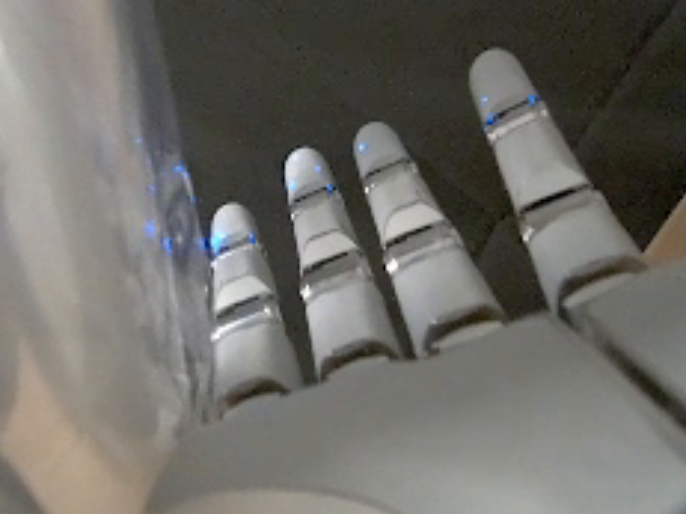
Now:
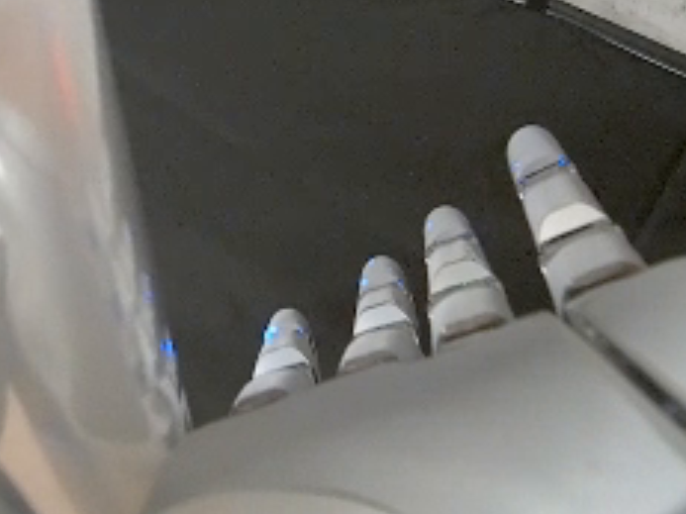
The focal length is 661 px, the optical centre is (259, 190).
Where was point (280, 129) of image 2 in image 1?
out of view
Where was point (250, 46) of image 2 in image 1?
out of view
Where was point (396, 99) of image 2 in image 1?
out of view
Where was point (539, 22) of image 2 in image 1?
out of view
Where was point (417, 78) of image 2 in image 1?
out of view
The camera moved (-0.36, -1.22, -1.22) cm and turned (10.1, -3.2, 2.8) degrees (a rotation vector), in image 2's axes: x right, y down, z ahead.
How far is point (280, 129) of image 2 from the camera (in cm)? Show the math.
Same point in image 1: out of view, so can't triangulate
Depth ≈ 72.5 cm
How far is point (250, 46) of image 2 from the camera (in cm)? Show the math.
Same point in image 1: out of view, so can't triangulate
Depth ≈ 80.6 cm
